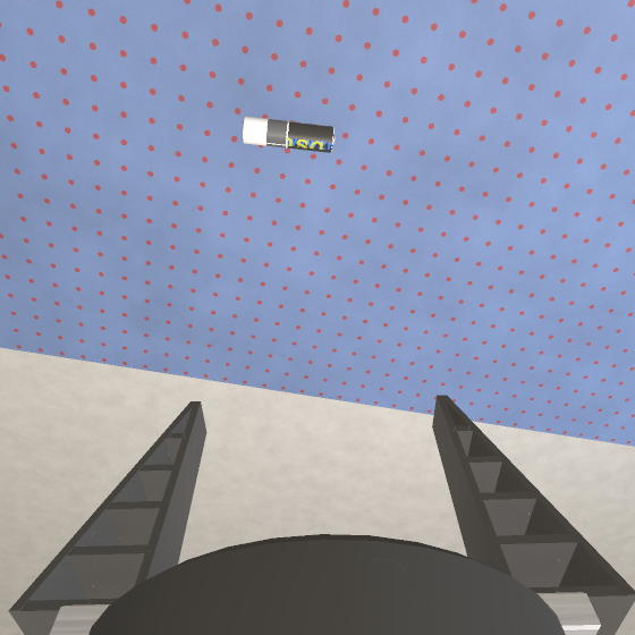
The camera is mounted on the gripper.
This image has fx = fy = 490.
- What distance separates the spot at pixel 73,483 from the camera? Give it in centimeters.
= 172.2
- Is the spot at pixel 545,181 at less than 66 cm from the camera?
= Yes.
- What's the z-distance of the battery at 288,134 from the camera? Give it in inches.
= 10.6
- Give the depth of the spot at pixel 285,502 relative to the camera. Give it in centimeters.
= 179.4
